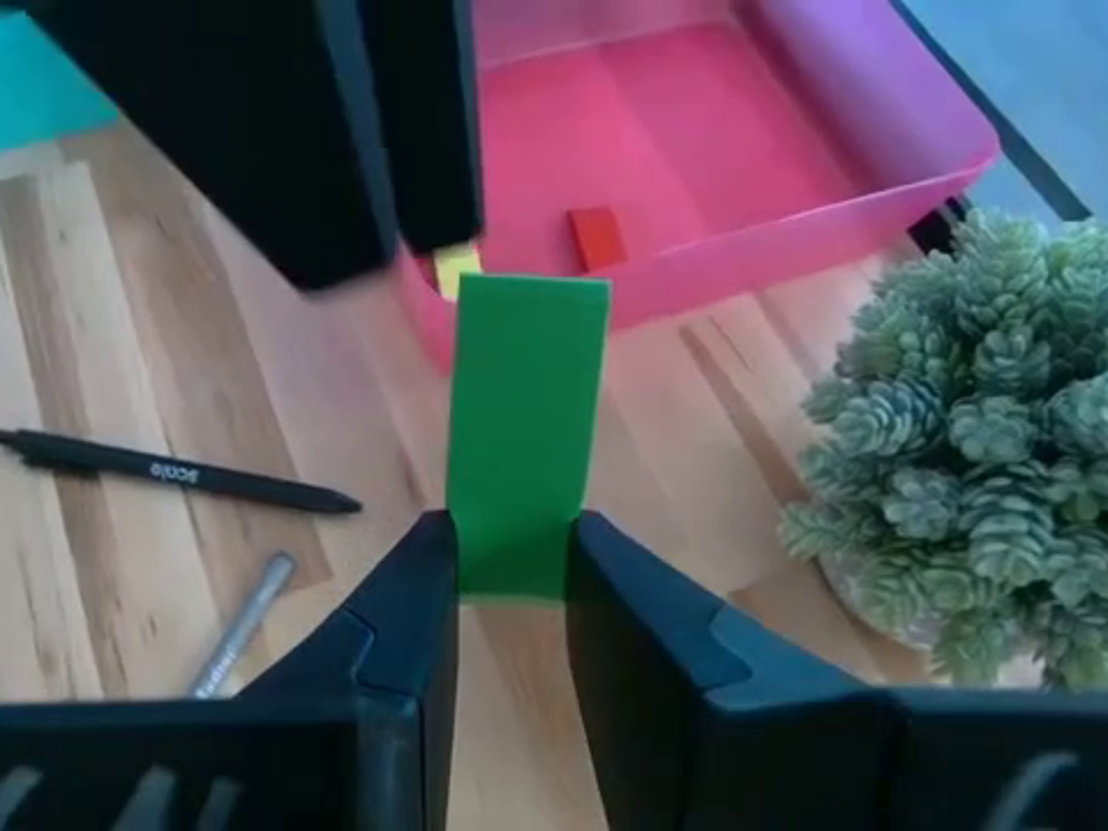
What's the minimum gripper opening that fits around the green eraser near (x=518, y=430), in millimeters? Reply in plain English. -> Maybe 19 millimetres.
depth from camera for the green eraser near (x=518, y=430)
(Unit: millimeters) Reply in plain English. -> It's roughly 100 millimetres from the lens.
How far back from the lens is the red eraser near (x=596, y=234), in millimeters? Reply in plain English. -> It's about 348 millimetres away.
